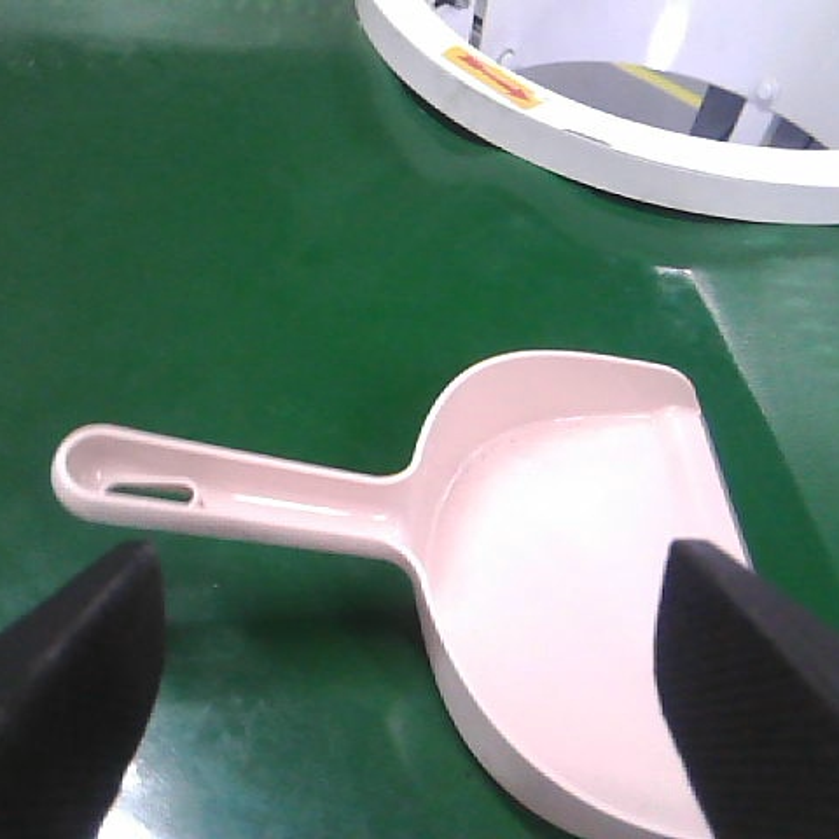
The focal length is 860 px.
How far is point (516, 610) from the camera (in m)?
0.367
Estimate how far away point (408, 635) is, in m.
0.357
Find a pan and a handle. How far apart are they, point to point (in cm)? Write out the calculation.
Pan: pixel (558, 471), depth ≈ 41.7 cm
Handle: pixel (116, 476), depth ≈ 29.8 cm
Difference across the image ≈ 17.2 cm
Depth difference = 41.7 - 29.8 = 11.9 cm
Distance = sqrt(difference across the image^2 + depth difference^2) = sqrt(17.2^2 + 11.9^2) = 20.9 cm
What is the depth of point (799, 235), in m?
0.571
